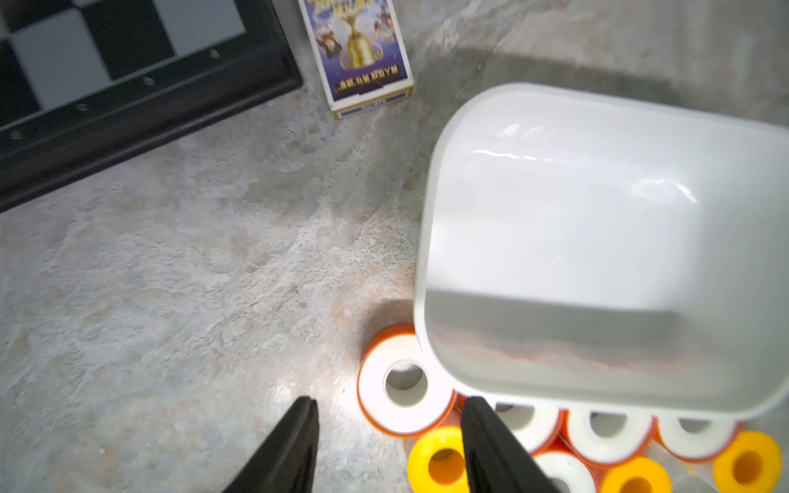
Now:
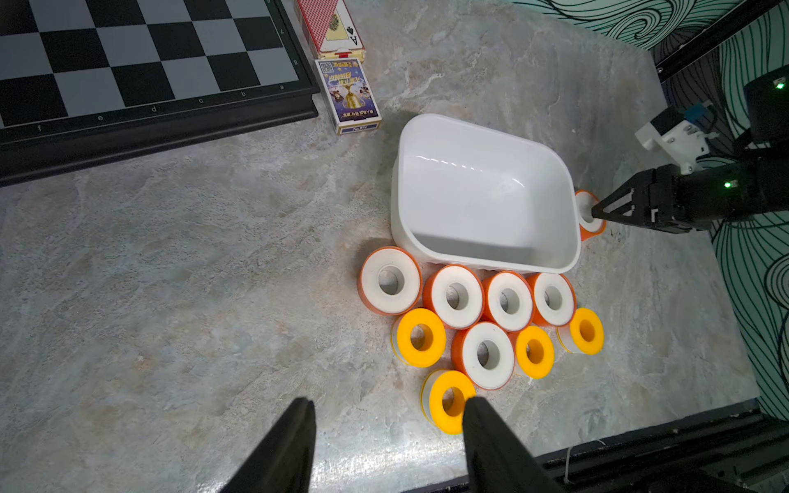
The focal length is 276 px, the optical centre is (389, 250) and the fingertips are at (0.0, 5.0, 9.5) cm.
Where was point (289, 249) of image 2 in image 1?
[263, 320]
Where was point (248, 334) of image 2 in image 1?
[217, 429]
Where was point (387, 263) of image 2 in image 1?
[402, 359]
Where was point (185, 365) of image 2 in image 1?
[150, 461]
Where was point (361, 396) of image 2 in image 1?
out of view
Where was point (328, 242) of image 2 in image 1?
[319, 308]
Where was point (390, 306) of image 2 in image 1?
[400, 425]
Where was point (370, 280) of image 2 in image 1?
[372, 387]
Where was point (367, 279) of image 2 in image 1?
[367, 385]
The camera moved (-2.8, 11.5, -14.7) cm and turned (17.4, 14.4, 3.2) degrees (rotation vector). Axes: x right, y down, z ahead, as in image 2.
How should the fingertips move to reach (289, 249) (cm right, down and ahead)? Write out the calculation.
In image 1: (263, 320)
Lens distortion: small
With the camera's turn undone = (263, 320) rotated by (-17.4, -14.4, -3.2) degrees = (143, 457)
Shift in y = 457 - 249 = 208 px
Pixels from centre = 457 - 250 = 207 px
Depth = (focal length * move down - pixels from centre * move ahead) / shift = (276 * 11.5 - 207 * (-14.7)) / 208 = (3174 - (-3042.9)) / 208 = 6216.9 / 208 = 29.9 cm
Right of the camera = (x - centre x) * depth / focal length = (289 - 389) * 29.9 / 276 = -10.8 cm
Down from the camera = (y - centre y) * depth / focal length = (249 - 250) * 29.9 / 276 = -0.1 cm
Offset = (right, down, depth) - fingertips = (-10.8, -0.1, 29.9) - (0.0, 5.0, 9.5) = (-10.8, -5.1, 20.4) cm
Between the fingers? no
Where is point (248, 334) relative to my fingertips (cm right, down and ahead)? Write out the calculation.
In image 1: (217, 429)
Lens distortion: small
With the camera's turn undone = (217, 429) rotated by (-17.4, -14.4, -3.2) degrees = (17, 694)
Shift in y = 694 - 334 = 360 px
Pixels from centre = 694 - 250 = 444 px
Depth = (focal length * move down - pixels from centre * move ahead) / shift = (276 * 11.5 - 444 * (-14.7)) / 360 = (3174 - (-6526.8)) / 360 = 9700.8 / 360 = 26.9 cm
Right of the camera: about -13.7 cm
Down from the camera: about 7.6 cm
Offset = (right, down, depth) - fingertips = (-13.7, 7.6, 26.9) - (0.0, 5.0, 9.5) = (-13.7, 2.6, 17.4) cm
Between the fingers? no
